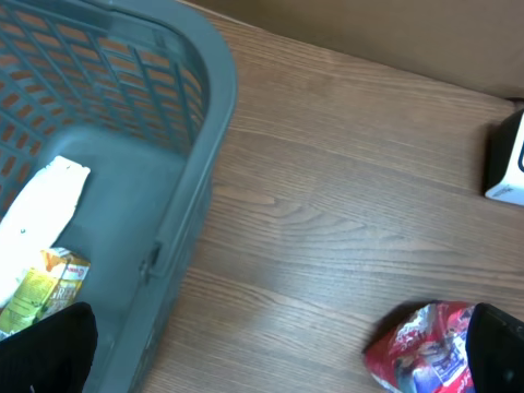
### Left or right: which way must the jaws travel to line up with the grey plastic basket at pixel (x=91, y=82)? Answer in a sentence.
The grey plastic basket at pixel (x=91, y=82) lies to the gripper's left.

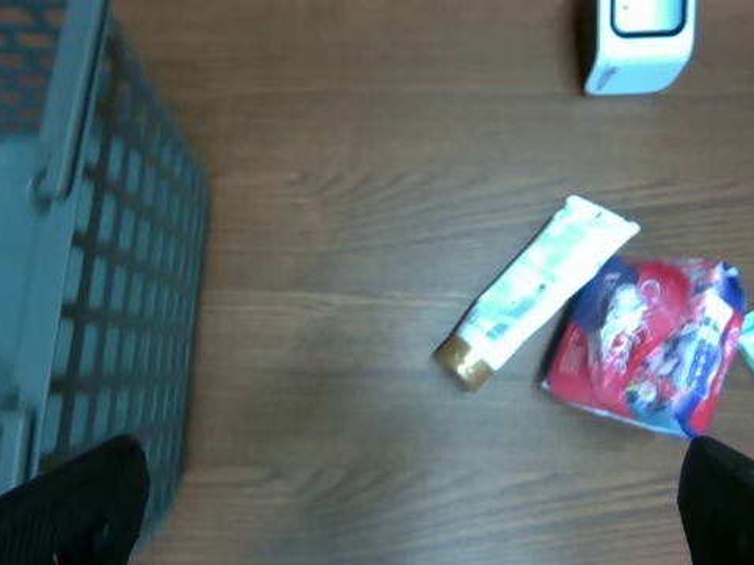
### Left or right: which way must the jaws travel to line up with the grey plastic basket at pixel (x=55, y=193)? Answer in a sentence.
The grey plastic basket at pixel (x=55, y=193) lies to the gripper's left.

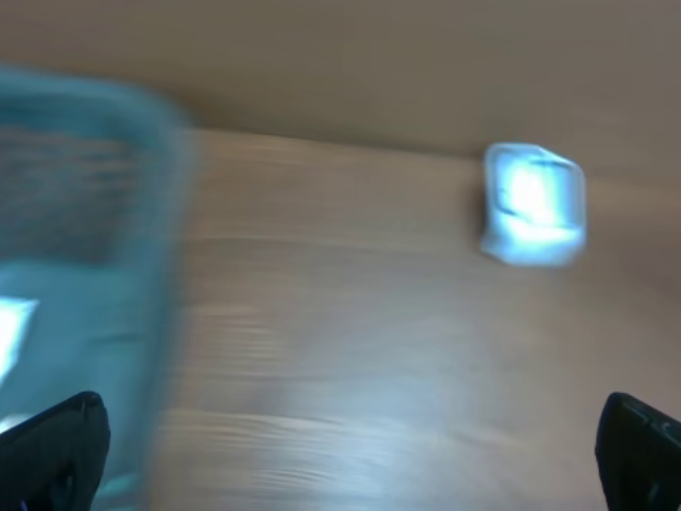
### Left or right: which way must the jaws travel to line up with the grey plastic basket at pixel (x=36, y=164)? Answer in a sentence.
The grey plastic basket at pixel (x=36, y=164) lies to the gripper's left.

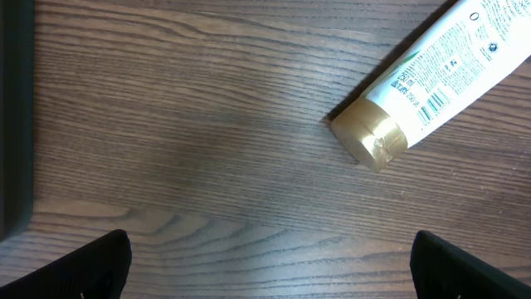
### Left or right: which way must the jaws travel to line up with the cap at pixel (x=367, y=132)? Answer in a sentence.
The cap at pixel (x=367, y=132) lies to the gripper's right.

